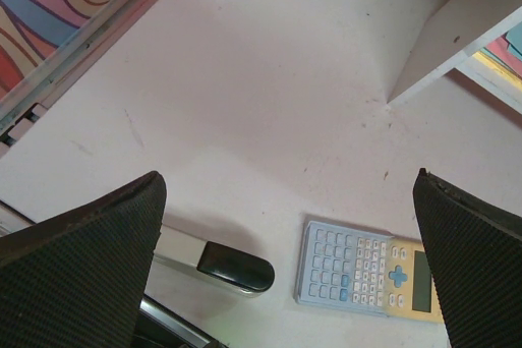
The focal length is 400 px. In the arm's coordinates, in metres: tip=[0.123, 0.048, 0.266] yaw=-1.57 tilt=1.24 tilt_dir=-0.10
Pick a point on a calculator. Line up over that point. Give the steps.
Calculator: pixel (357, 270)
Spot straight below the gripper: (210, 238)
Error right in the picture ≈ 0.146 m
Error up in the picture ≈ -0.029 m
Picture right, in the arm's axes = (cos(yaw), sin(yaw)) = (cos(-1.57), sin(-1.57)) = (0.001, -1.000)
Picture up, in the arm's axes = (-sin(yaw), cos(yaw)) = (1.000, 0.001)
Move = error right * picture right + error up * picture up = 0.146 * (0.001, -1.000) + (-0.029) * (1.000, 0.001) = (-0.029, -0.146) m
Goal = tip + move = (0.123, 0.048) + (-0.029, -0.146) = (0.094, -0.098) m
Length of the move = sqrt((-0.029)^2 + (-0.146)^2) = 0.149 m
Lined up already (within 0.02 m)? 0.149 >= 0.02, so no
